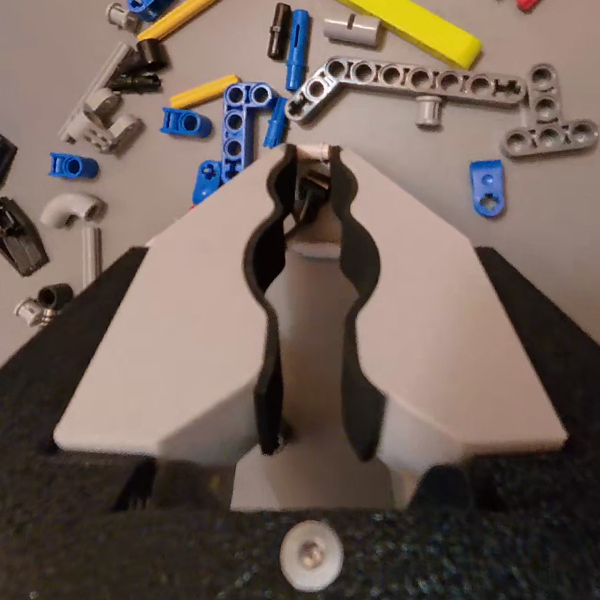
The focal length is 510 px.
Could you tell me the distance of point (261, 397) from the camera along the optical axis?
7.5 centimetres

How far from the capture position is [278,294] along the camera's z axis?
16.1 centimetres

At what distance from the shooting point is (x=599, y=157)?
0.422 ft

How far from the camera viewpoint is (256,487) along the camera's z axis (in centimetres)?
17.5

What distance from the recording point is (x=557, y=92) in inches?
4.83

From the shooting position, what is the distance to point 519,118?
0.432ft

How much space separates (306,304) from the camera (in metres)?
0.16

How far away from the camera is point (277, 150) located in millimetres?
123

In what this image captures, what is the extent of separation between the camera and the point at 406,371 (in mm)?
76
